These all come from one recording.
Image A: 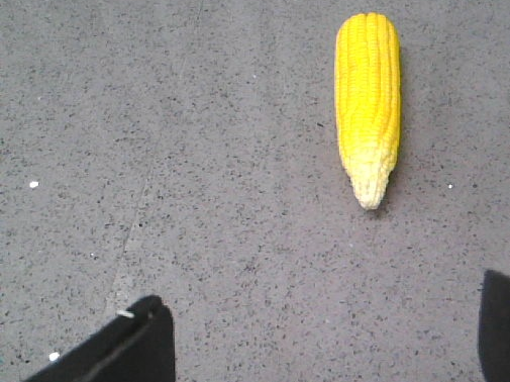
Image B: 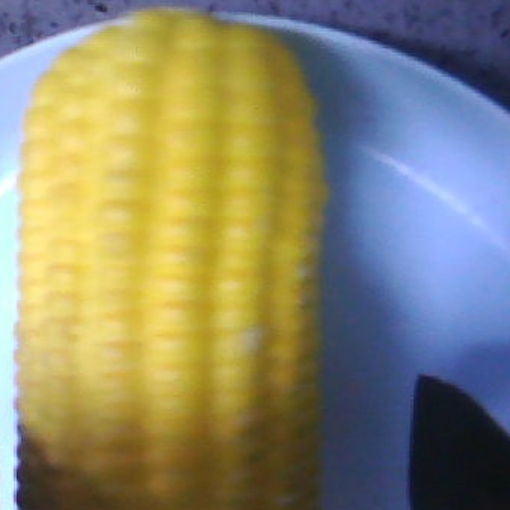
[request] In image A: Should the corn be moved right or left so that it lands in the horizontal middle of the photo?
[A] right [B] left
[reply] B
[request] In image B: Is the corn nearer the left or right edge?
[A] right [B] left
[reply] B
